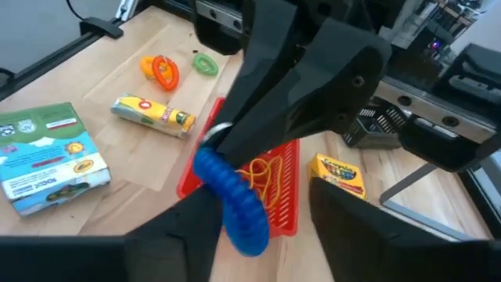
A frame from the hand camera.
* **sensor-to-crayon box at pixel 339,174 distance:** 35.3 centimeters
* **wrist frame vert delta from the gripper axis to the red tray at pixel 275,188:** 10.1 centimeters down
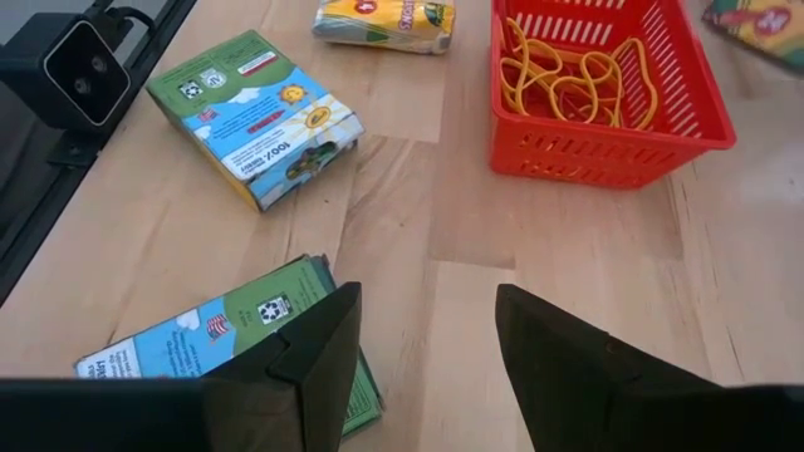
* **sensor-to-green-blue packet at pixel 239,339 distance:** 16.1 centimeters
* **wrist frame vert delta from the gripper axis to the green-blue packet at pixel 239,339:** 4.2 centimeters down
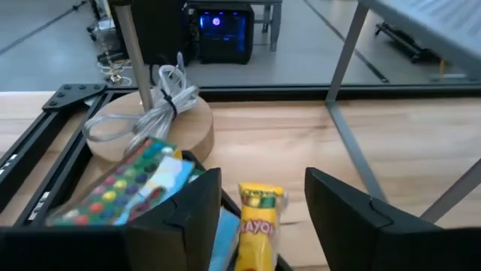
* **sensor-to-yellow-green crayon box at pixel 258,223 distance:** 13.3 centimeters
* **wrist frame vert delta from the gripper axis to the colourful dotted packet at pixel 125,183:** 1.2 centimeters down
